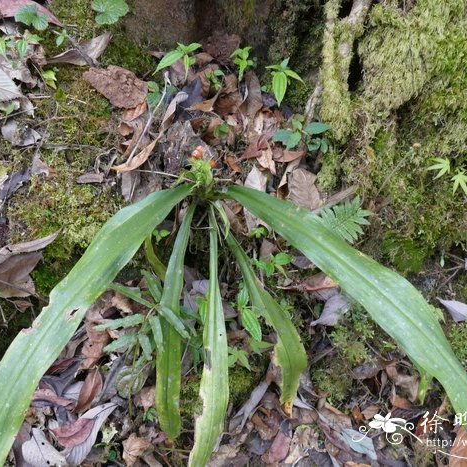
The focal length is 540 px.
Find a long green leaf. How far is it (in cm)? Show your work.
Location: (171, 338)
Endpoints: (165, 432), (191, 204)
Size in the image = sqrt((191 - 165)^2 + (432 - 204)^2) = 229 px
True size ≈ 24.7 cm
Depth = focal length * true size / size in the image = 540 * 24.7 / 229 = 58.2 cm
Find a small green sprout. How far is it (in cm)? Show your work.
Location: (281, 78)
Endpoints: (278, 105), (286, 58)
Size in the image = sqrt((286 - 278)^2 + (105 - 58)^2) = 48 px
True size ≈ 6.0 cm
Depth = focal length * true size / size in the image = 540 * 6.0 / 48 = 67.5 cm
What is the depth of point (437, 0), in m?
0.639
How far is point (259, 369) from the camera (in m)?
0.666
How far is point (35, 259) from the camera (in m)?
0.614
